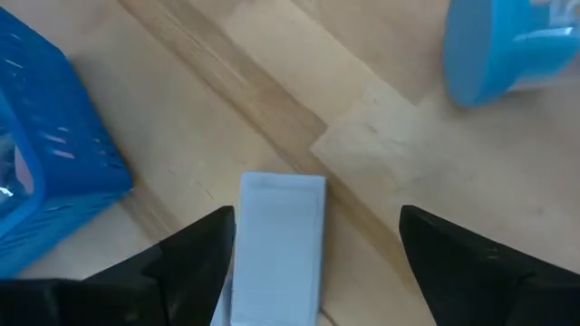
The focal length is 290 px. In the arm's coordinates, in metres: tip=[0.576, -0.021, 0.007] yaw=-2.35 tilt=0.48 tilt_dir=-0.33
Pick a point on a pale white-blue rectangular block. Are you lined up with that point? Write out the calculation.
Pale white-blue rectangular block: pixel (279, 244)
Going straight down, the gripper lands at: (320, 216)
Gap right in the picture ≈ -0.016 m
Gap up in the picture ≈ -0.011 m
Picture right, in the arm's axes = (cos(yaw), sin(yaw)) = (cos(-2.35), sin(-2.35)) = (-0.703, -0.711)
Picture up, in the arm's axes = (-sin(yaw), cos(yaw)) = (0.711, -0.703)
Move = gap right × picture right + gap up × picture up = -0.016 × (-0.703, -0.711) + (-0.011) × (0.711, -0.703) = (0.003, 0.019) m
Target = tip + move = (0.576, -0.021) + (0.003, 0.019) = (0.579, -0.002) m
Distance to move = √(0.003² + 0.019²) = 0.019 m
Lined up (within 0.02 m)? 0.019 < 0.02, so yes
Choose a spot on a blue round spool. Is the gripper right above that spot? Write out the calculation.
Blue round spool: pixel (512, 45)
Going straight down, the gripper lands at: (320, 216)
Gap right in the picture ≈ 0.060 m
Gap up in the picture ≈ 0.052 m
Picture right, in the arm's axes = (cos(yaw), sin(yaw)) = (cos(-2.35), sin(-2.35)) = (-0.703, -0.711)
Picture up, in the arm's axes = (-sin(yaw), cos(yaw)) = (0.711, -0.703)
Move = gap right × picture right + gap up × picture up = 0.060 × (-0.703, -0.711) + 0.052 × (0.711, -0.703) = (-0.005, -0.079) m
Target = tip + move = (0.576, -0.021) + (-0.005, -0.079) = (0.571, -0.100) m
Distance to move = √((-0.005)² + (-0.079)²) = 0.079 m
Lined up (within 0.02 m)? 0.079 ≥ 0.02, so no
